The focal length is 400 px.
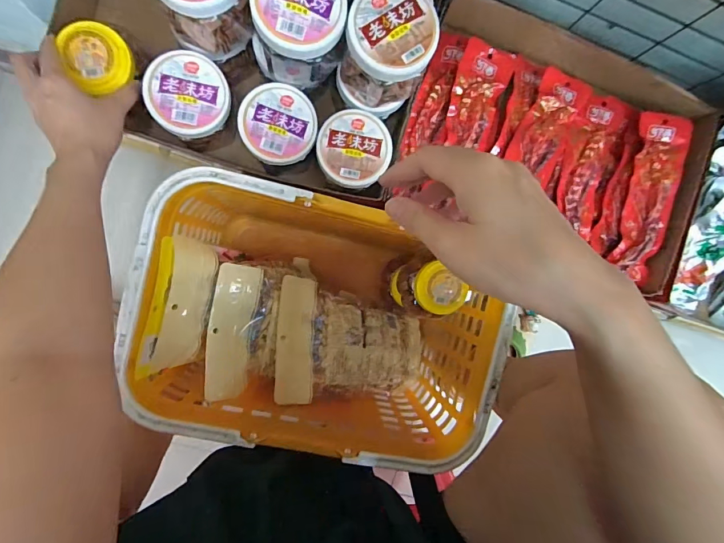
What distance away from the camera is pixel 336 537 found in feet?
1.318

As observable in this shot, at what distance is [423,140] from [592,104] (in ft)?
0.826

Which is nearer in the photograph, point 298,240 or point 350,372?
point 350,372

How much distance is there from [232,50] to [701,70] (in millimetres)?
616

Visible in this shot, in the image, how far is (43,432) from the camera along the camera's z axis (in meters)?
0.212

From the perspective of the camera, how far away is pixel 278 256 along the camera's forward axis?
0.700 meters

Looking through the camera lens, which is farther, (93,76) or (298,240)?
(298,240)

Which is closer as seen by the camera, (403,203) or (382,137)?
(403,203)

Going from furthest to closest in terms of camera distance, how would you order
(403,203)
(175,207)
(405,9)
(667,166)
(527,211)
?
(667,166) → (175,207) → (405,9) → (403,203) → (527,211)

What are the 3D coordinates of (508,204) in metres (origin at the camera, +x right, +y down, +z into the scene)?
(0.073, -0.033, 0.200)

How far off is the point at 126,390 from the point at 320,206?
0.946 ft

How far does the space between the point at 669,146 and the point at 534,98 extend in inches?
7.99

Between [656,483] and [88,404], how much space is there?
32.6 cm

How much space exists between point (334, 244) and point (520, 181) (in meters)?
0.490

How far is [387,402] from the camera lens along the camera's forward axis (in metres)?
0.627

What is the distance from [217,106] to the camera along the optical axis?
0.445 m

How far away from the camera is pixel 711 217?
0.563 metres

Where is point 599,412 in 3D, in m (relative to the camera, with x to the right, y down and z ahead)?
(0.136, 0.081, 0.230)

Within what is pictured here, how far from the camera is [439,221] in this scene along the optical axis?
226mm

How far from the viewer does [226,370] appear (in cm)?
52.3

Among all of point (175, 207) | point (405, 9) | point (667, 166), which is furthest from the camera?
point (667, 166)

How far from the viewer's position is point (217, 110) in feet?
1.462

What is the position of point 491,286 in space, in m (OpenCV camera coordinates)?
(0.065, 0.008, 0.200)
